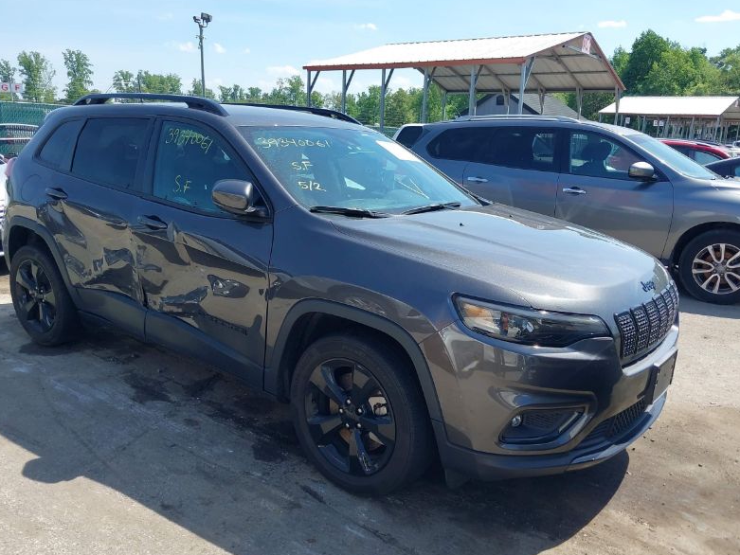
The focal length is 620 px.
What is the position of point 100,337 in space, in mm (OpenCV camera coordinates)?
(-2146, 480, 4907)

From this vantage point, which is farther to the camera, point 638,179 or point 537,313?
point 638,179

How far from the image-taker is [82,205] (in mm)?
4055

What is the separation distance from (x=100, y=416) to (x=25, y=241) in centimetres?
195

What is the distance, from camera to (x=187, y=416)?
3.68m

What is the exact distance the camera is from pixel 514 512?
2.88 meters

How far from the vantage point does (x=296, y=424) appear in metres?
3.09

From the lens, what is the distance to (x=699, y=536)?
2.78 m

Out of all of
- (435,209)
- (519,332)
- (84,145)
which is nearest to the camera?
(519,332)

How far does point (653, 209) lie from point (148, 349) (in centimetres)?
524

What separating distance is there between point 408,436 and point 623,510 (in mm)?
1163

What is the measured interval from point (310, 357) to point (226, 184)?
0.95 meters

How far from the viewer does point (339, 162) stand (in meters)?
3.61

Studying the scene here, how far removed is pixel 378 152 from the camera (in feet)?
13.1

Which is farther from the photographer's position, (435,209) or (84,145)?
(84,145)

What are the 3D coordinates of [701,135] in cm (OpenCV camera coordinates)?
(2987, -1276, 5613)

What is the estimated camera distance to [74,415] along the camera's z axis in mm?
3629

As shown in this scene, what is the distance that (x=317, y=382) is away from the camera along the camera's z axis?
2.94 m

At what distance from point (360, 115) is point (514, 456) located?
75877 millimetres

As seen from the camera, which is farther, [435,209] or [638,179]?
[638,179]

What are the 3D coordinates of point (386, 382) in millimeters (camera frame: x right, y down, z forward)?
(68, 446, 2639)

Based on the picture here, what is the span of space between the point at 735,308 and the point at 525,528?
4797mm

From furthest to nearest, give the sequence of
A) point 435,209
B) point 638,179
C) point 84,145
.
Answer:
1. point 638,179
2. point 84,145
3. point 435,209
